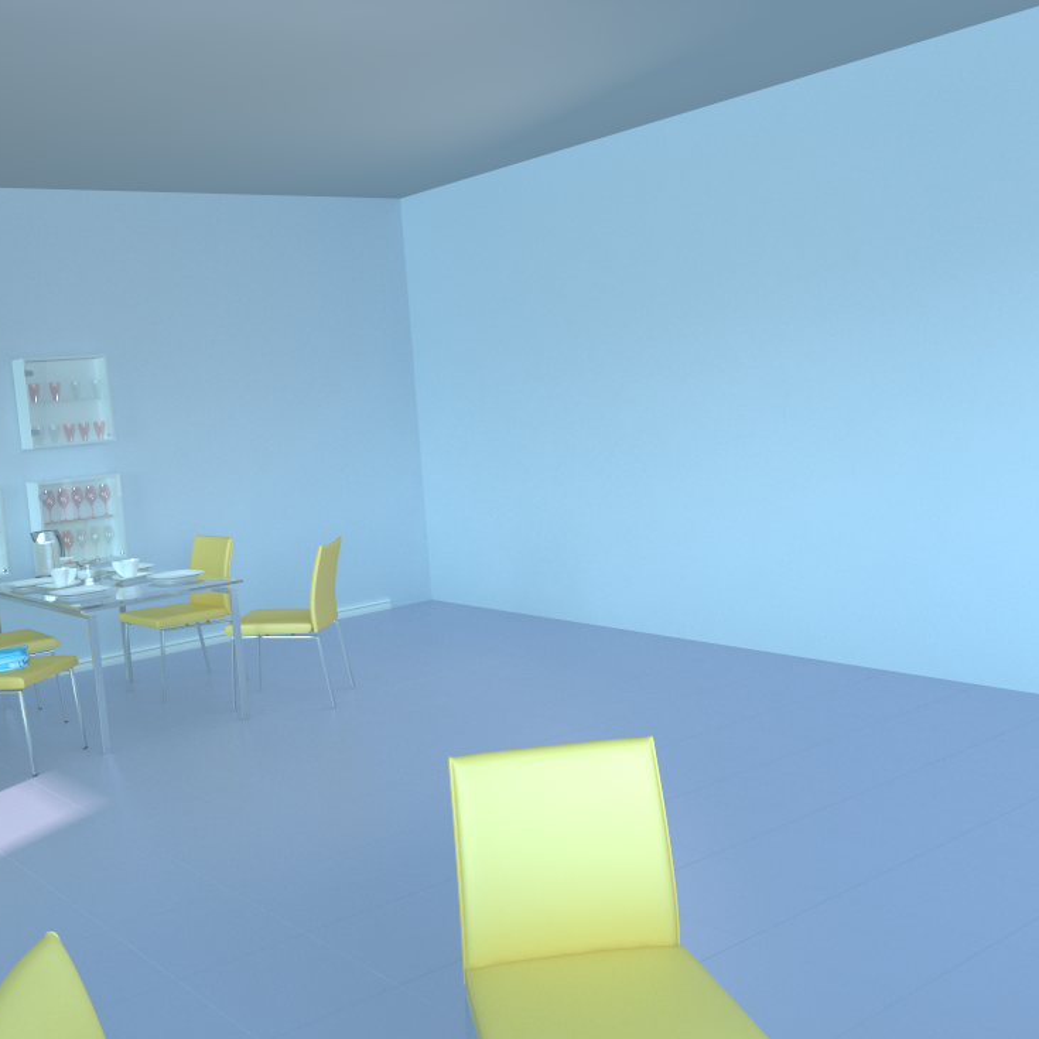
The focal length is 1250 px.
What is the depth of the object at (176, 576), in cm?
547.5
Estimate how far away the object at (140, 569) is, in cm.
588.3
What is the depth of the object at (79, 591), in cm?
521.5
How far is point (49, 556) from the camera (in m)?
5.812
